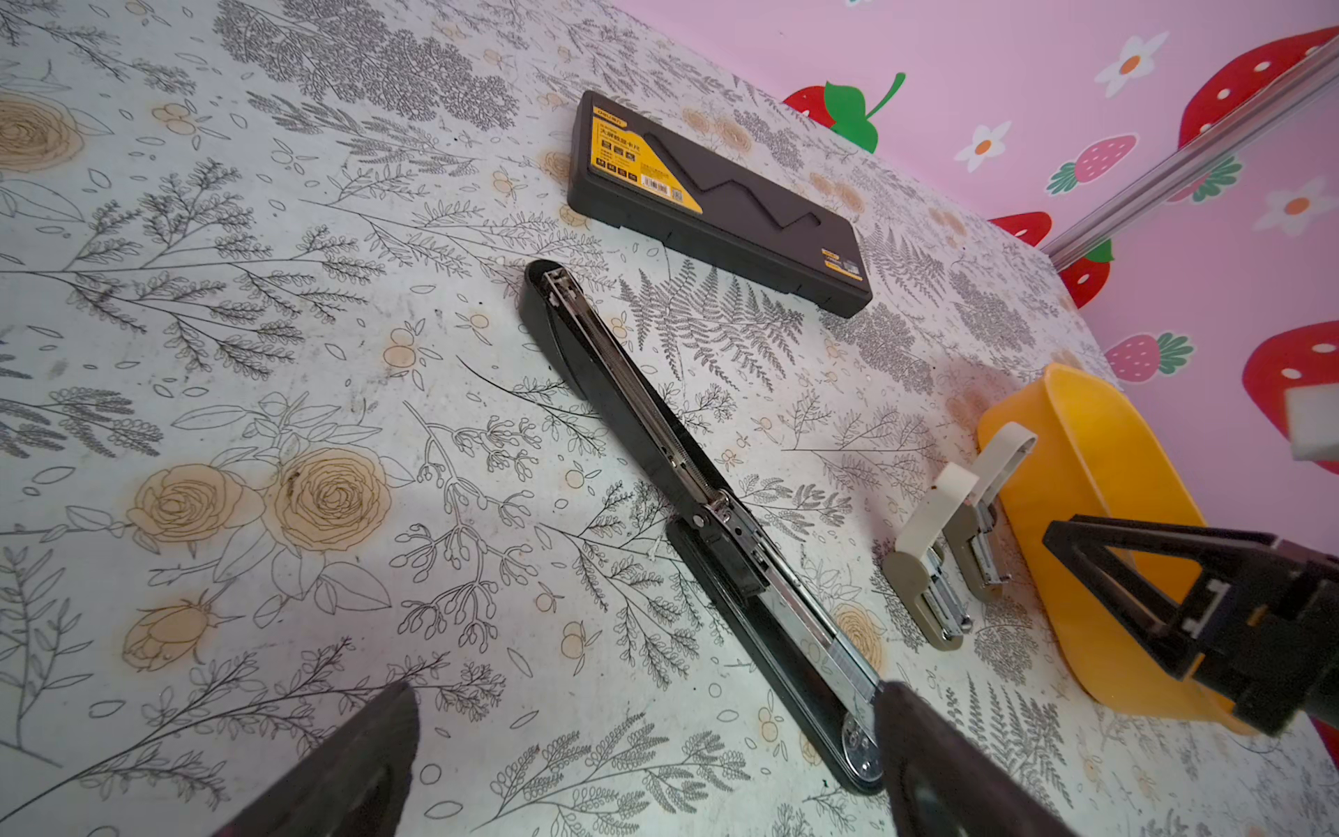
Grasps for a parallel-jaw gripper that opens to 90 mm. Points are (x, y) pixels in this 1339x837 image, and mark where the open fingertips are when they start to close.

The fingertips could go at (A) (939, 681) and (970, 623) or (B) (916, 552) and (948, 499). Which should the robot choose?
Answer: B

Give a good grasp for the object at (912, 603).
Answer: [[877, 465], [960, 562]]

